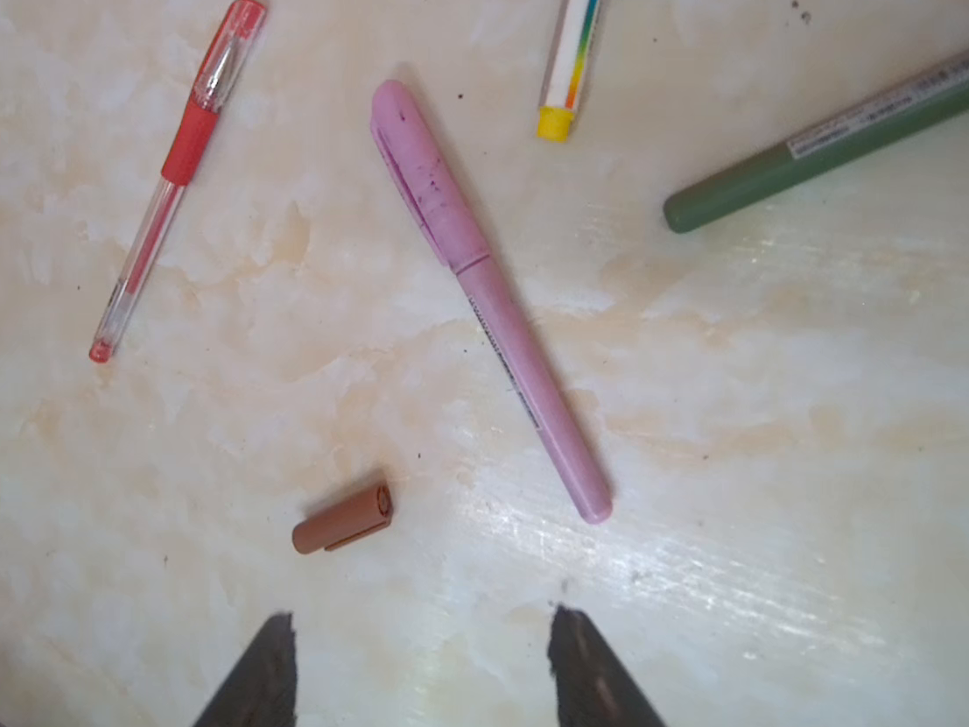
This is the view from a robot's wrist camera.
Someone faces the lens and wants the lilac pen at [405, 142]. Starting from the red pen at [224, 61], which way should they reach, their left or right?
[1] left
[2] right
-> 1
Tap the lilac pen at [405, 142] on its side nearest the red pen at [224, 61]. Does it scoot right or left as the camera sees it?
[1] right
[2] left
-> 1
